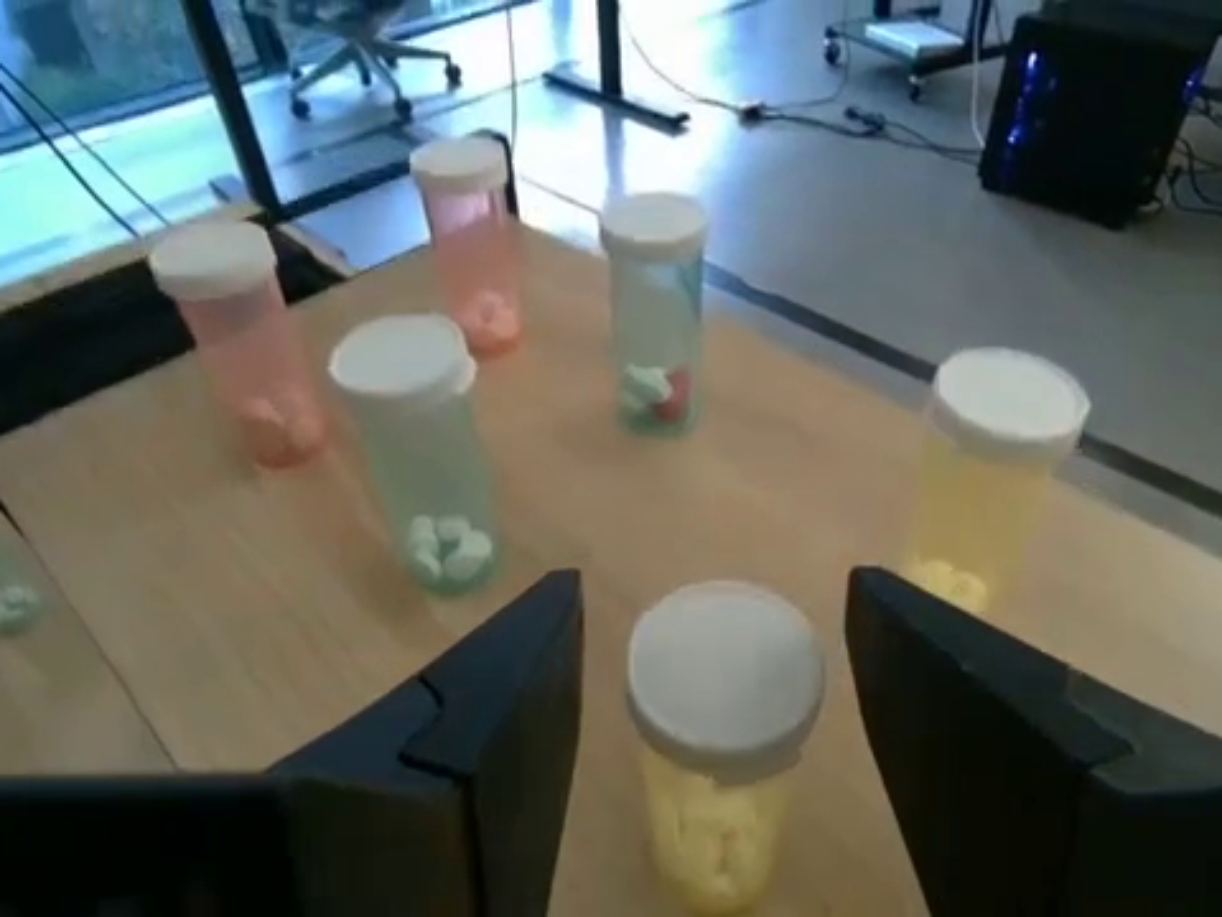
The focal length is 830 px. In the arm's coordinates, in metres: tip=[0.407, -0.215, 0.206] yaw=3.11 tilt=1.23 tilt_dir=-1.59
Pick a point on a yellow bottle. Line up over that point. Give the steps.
Yellow bottle: pixel (721, 739)
Where the gripper would land: (728, 624)
Offset right in the picture ≈ -0.002 m
Offset up in the picture ≈ -0.017 m
Picture right, in the arm's axes = (cos(yaw), sin(yaw)) = (cos(3.11), sin(3.11)) = (-1.000, 0.032)
Picture up, in the arm's axes = (-sin(yaw), cos(yaw)) = (-0.032, -1.000)
Move = offset right · picture right + offset up · picture up = -0.002 · (-1.000, 0.032) + (-0.017) · (-0.032, -1.000) = (0.003, 0.017) m
Target = tip + move = (0.407, -0.215) + (0.003, 0.017) = (0.410, -0.198) m
Length of the move = √(0.003² + 0.017²) = 0.017 m
Lined up already (within 0.02 m)? 0.017 < 0.02, so yes
